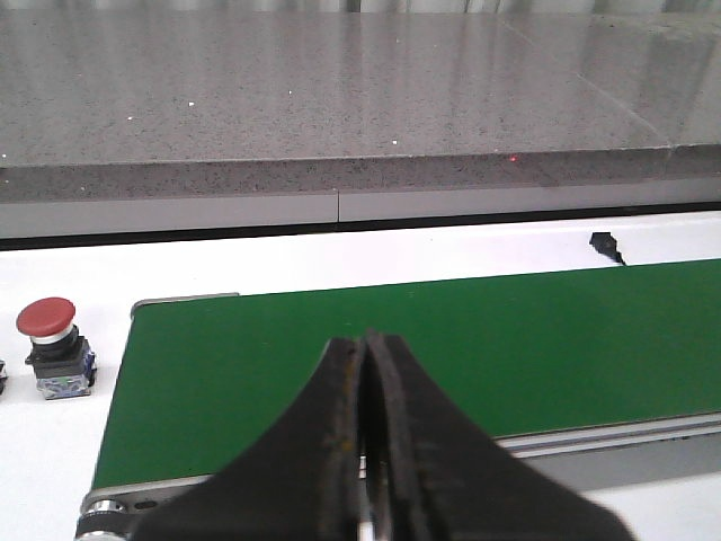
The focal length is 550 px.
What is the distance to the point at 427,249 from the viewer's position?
1.996 ft

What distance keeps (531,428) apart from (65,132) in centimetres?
54.5

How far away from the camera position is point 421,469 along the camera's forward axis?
0.225 feet

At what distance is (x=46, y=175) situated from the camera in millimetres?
543

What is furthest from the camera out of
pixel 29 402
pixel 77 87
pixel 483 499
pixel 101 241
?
pixel 77 87

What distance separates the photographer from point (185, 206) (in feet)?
1.942

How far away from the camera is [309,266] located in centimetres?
57.7

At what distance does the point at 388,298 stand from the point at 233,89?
426mm

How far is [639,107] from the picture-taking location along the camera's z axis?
713mm

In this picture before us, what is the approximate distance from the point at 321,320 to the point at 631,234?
420 mm

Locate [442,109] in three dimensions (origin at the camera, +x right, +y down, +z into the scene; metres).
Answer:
(0.100, -0.169, 0.690)

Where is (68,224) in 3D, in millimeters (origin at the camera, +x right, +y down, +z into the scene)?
(-310, -22, 588)

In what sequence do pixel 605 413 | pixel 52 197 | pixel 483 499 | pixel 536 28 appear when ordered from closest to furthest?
pixel 483 499, pixel 605 413, pixel 52 197, pixel 536 28

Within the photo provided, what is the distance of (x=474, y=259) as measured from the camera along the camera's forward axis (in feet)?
1.955

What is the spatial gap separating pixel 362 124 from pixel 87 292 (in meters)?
0.342

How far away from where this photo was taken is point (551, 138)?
628mm

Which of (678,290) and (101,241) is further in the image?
(101,241)

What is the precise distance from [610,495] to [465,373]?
0.125m

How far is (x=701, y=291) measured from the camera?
0.448m

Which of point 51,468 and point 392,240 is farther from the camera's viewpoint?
point 392,240

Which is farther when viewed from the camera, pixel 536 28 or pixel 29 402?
pixel 536 28

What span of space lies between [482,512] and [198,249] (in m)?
0.567

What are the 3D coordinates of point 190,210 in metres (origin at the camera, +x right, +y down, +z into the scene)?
(-0.184, -0.038, 0.596)
